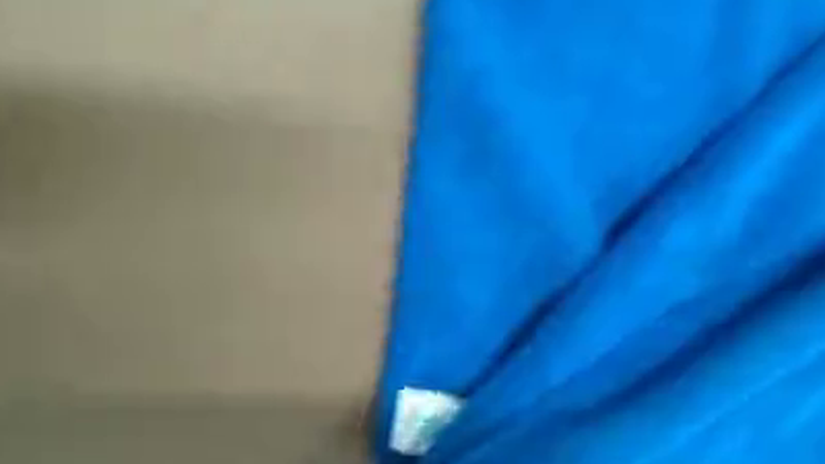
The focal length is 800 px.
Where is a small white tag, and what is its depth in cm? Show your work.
Position in the image: (423, 419)
Endpoints: (390, 417), (447, 428)
Size in pixels = √((447 - 390)² + (428 - 417)²) = 58 px
Real size ≈ 1.9 cm
Distance = focal length · real size / size in pixels = 800 · 1.9 / 58 = 26.2 cm
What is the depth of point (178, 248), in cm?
22.0
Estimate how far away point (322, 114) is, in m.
0.22
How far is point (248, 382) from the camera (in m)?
0.24
